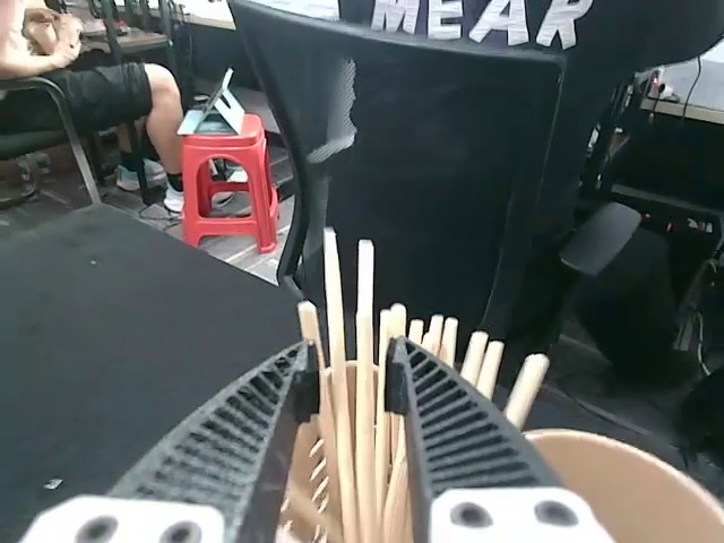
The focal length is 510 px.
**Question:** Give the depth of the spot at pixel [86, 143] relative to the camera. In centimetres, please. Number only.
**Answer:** 173.7

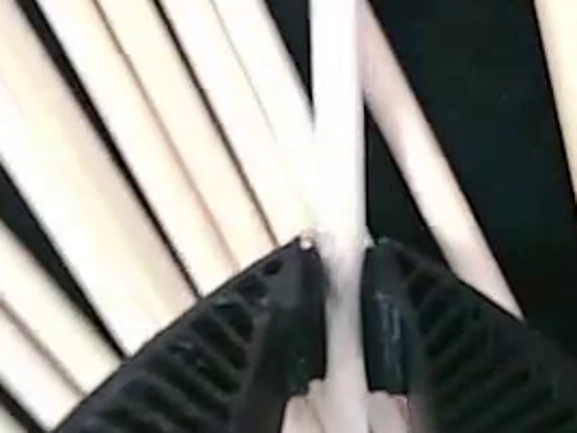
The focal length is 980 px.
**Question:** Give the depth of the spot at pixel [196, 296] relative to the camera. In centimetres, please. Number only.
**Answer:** 13.5

